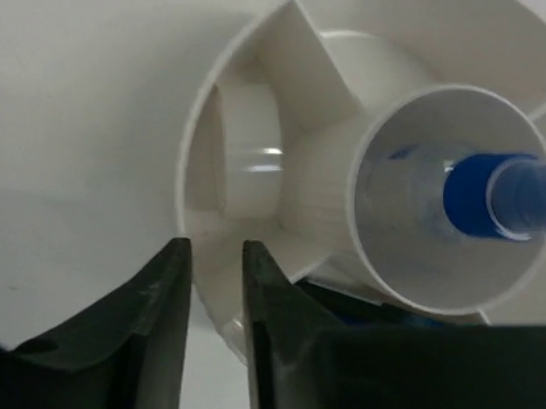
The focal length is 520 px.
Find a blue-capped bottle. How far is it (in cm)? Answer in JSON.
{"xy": [462, 193], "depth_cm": 13.0}
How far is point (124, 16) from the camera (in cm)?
23.8
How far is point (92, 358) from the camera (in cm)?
6.6
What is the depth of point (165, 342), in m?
0.101
